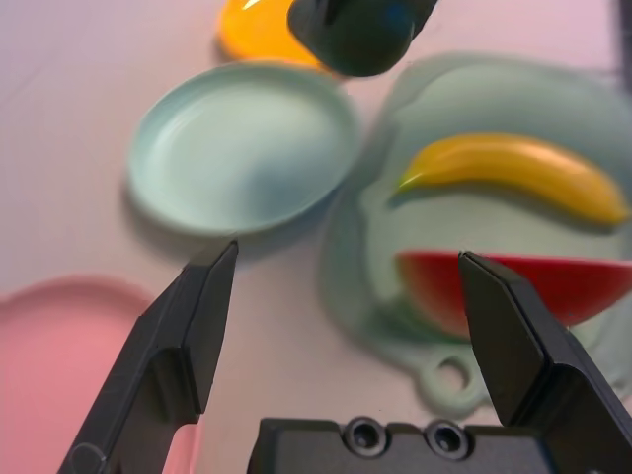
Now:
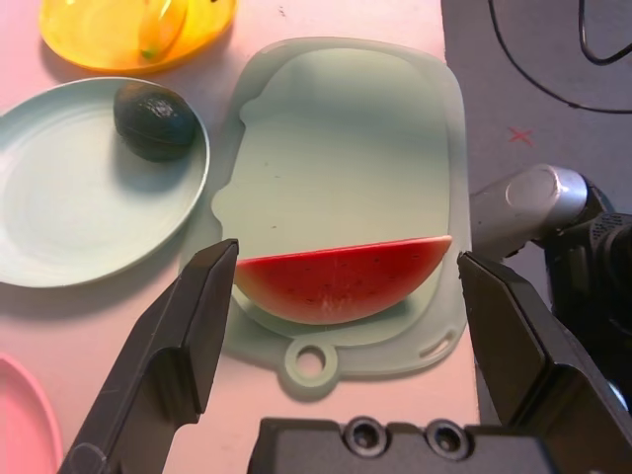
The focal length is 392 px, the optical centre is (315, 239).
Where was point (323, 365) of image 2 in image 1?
[465, 383]
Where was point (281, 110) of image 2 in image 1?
[438, 117]
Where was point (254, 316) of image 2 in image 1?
[400, 315]
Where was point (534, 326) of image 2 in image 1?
on the gripper
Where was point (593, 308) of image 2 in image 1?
out of view
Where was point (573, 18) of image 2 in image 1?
out of view
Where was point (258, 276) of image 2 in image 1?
[433, 270]
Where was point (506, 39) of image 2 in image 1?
out of view
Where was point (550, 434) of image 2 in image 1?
on the gripper
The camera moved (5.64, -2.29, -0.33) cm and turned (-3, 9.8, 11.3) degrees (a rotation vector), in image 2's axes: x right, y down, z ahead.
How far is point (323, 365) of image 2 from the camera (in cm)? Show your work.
Match in image 1: (465, 383)
Lens distortion: small
With the camera's turn undone = (465, 383) rotated by (3, -9.8, -11.3) degrees = (412, 330)
Shift in x = 412 − 323 = 89 px
Pixels from centre = 412 − 315 = 97 px
Depth = (focal length × move right − pixels from centre × move ahead) / shift = (392 × 5.64 − 97 × (-0.33)) / 89 = (2210.88 − (-32.01)) / 89 = 2242.89 / 89 = 25.2 cm
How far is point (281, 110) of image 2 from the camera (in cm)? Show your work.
Match in image 1: (438, 117)
Lens distortion: small
With the camera's turn undone = (438, 117) rotated by (3, -9.8, -11.3) degrees = (342, 84)
Shift in x = 342 − 281 = 61 px
Pixels from centre = 342 − 315 = 27 px
Depth = (focal length × move right − pixels from centre × move ahead) / shift = (392 × 5.64 − 27 × (-0.33)) / 61 = (2210.88 − (-8.91)) / 61 = 2219.79 / 61 = 36.4 cm
